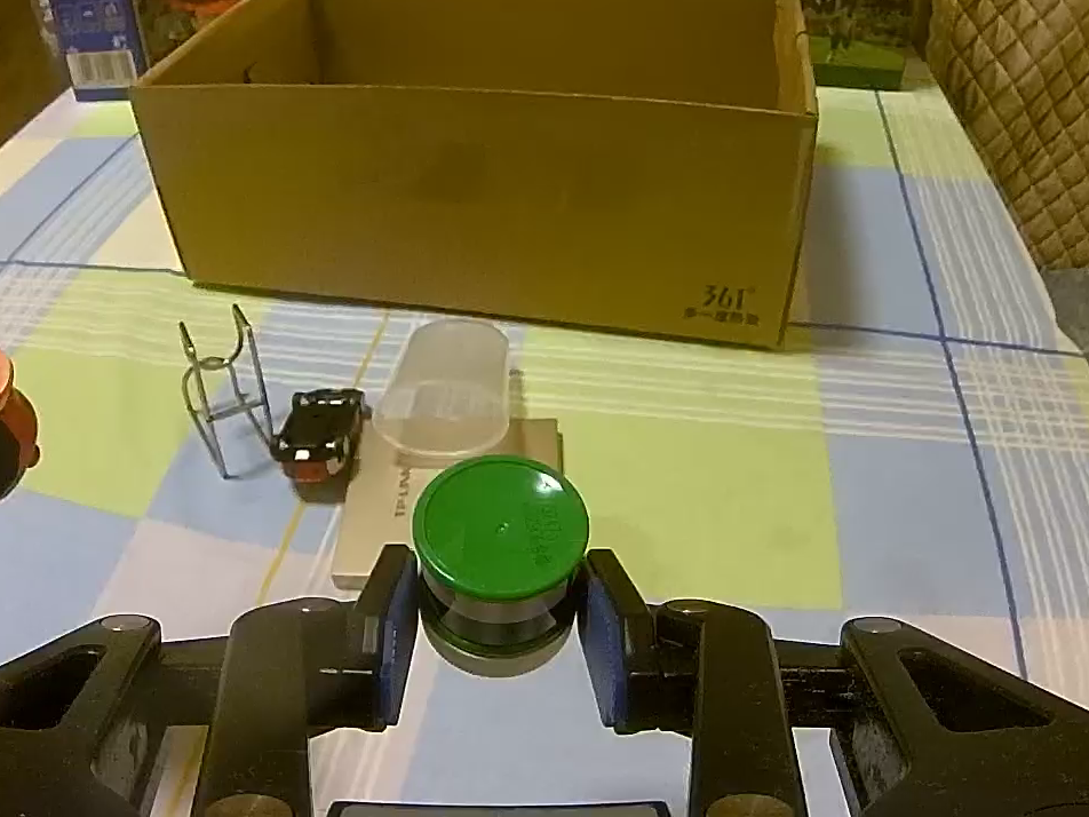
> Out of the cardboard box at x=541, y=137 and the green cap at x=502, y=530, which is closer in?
The green cap, by the look of it.
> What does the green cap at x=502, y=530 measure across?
Best guess: 1.0 inches.
